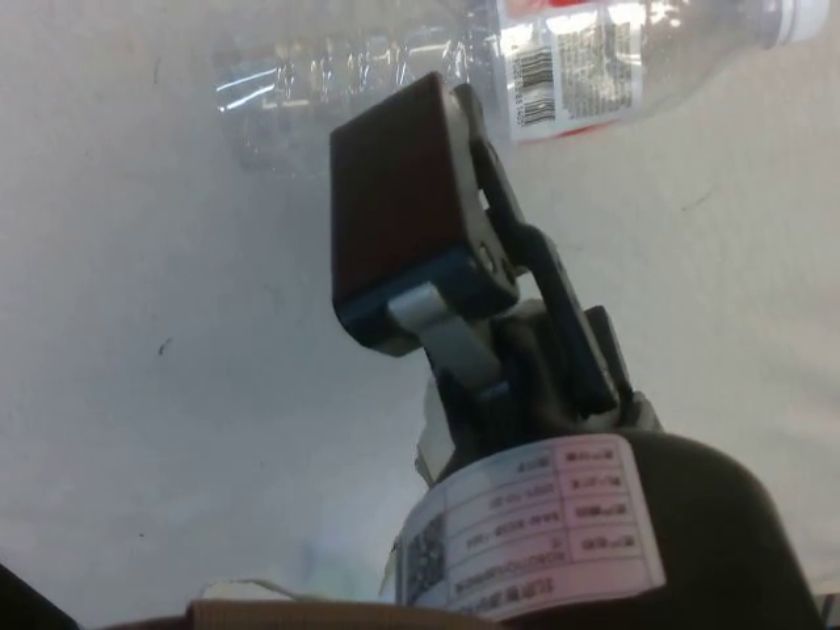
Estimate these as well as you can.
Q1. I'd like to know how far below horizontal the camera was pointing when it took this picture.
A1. 45 degrees.

